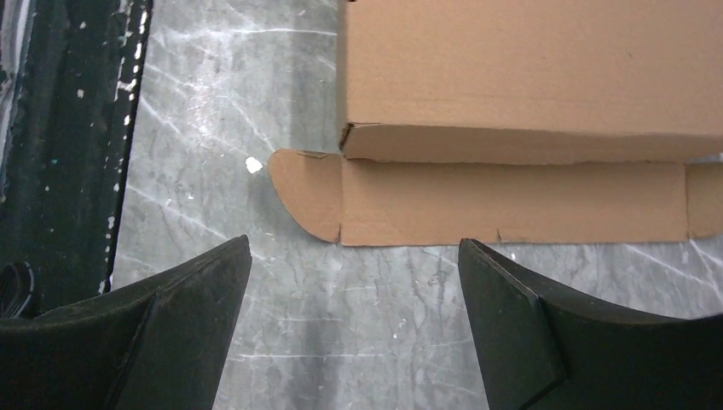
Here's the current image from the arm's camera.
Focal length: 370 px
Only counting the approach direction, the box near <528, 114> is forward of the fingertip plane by 0.075 meters.
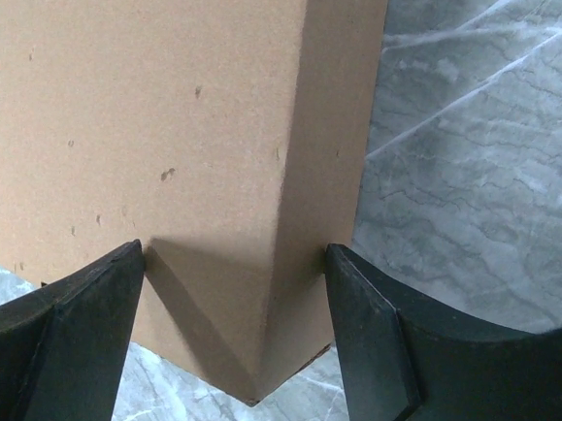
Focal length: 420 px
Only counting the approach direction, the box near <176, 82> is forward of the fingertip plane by 0.036 meters.
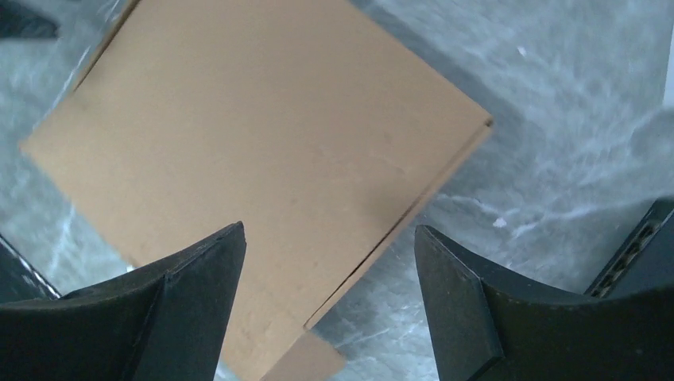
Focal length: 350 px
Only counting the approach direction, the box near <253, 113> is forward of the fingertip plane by 0.111 meters.
